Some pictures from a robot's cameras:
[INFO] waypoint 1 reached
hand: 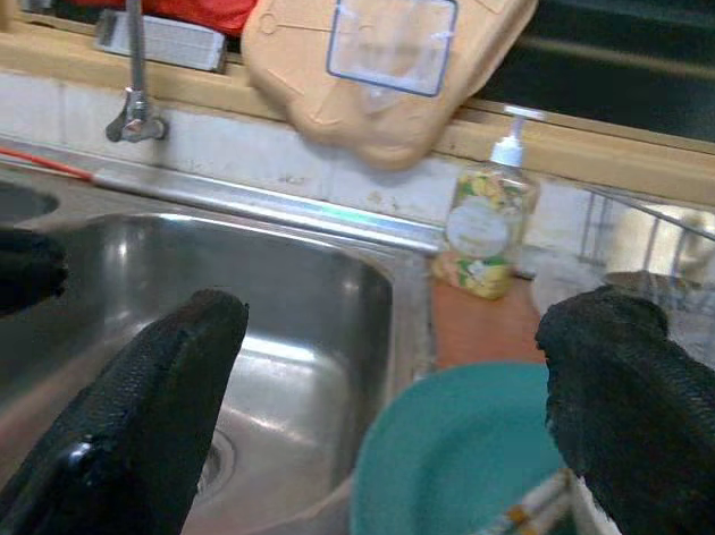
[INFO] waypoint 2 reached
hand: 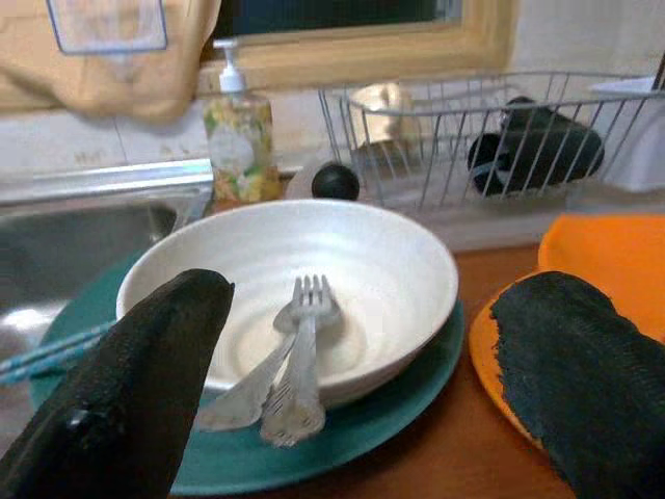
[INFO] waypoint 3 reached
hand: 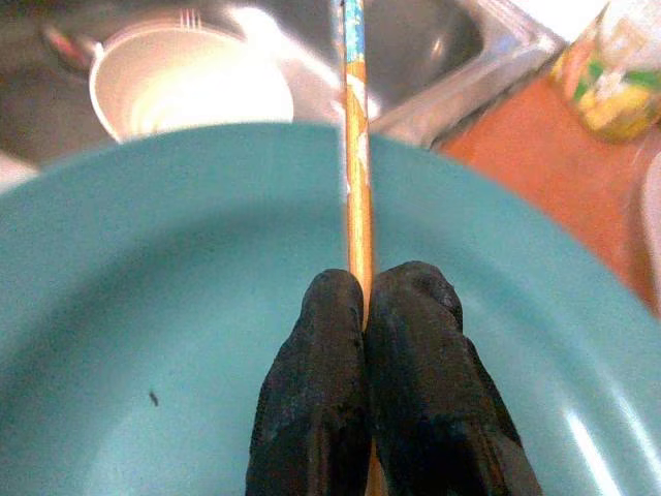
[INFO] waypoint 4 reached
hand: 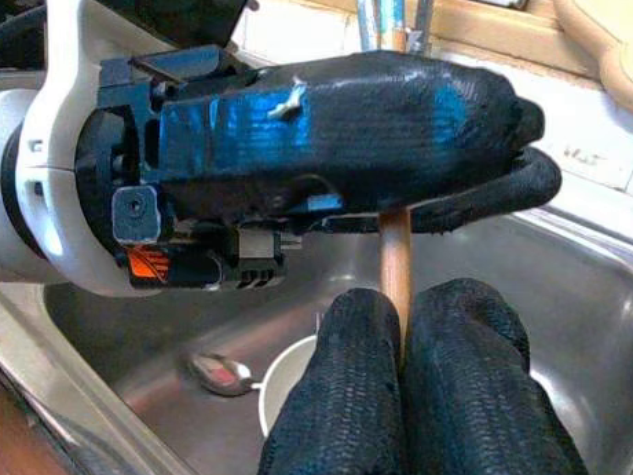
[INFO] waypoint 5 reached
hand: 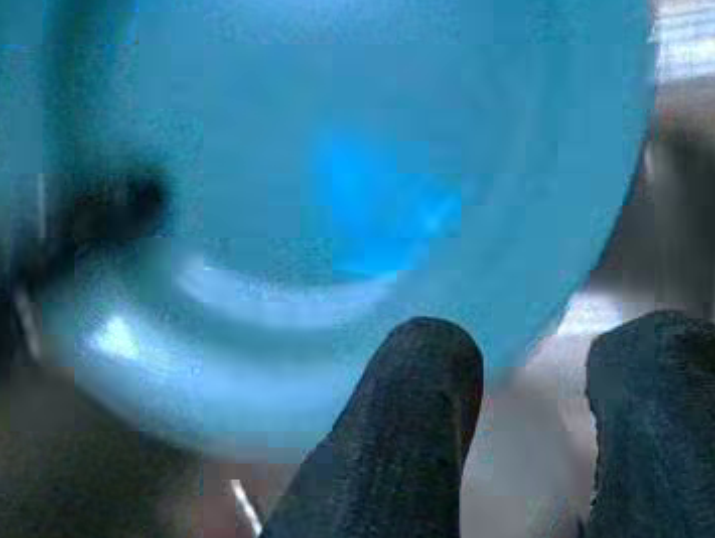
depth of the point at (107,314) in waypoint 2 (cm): 26.2
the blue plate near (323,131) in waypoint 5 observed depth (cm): 26.4
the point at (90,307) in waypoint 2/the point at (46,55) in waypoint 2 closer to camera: point at (90,307) in waypoint 2
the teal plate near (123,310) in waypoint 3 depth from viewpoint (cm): 11.0
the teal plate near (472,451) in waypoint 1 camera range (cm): 22.1
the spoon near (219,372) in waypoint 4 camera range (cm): 48.0
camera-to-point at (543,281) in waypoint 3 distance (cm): 14.8
